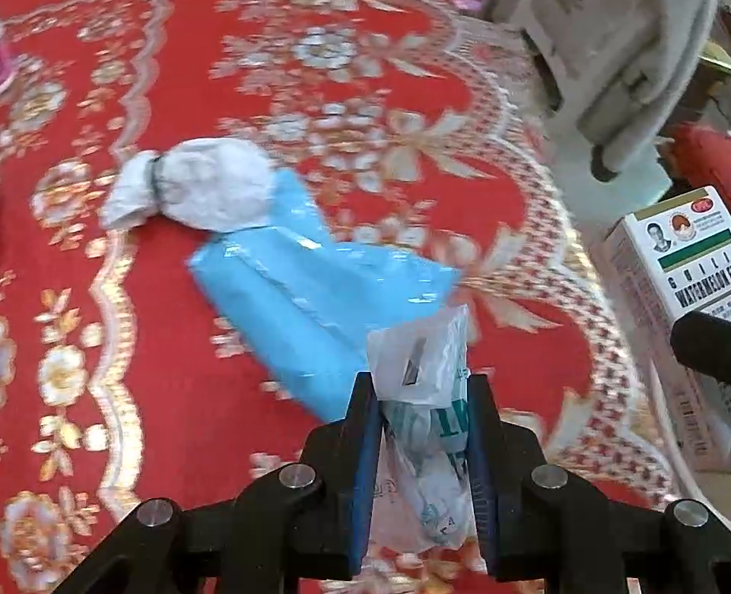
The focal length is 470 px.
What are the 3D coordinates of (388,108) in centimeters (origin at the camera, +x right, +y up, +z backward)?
(1.3, 12.6, -29.6)

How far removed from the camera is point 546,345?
0.229 metres

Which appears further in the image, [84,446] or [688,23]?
[688,23]

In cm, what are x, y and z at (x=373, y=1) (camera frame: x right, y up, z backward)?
(0.0, 26.6, -36.5)

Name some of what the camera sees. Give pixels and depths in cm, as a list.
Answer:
- worktop (122,403): 19.3 cm

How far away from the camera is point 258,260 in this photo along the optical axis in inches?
8.07

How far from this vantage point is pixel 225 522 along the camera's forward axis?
0.075 m

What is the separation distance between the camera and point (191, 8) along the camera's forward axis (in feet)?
1.108

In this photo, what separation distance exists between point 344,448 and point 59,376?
17.9 cm

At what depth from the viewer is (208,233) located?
0.776ft

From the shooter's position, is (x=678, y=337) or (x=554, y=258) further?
(x=554, y=258)

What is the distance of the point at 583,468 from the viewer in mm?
200

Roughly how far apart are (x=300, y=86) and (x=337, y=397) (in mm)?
216

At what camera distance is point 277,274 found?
0.205m

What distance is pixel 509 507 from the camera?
7.1cm

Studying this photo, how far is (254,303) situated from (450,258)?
4.19 inches

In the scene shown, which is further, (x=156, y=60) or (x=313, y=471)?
(x=156, y=60)

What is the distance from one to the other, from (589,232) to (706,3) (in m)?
0.893
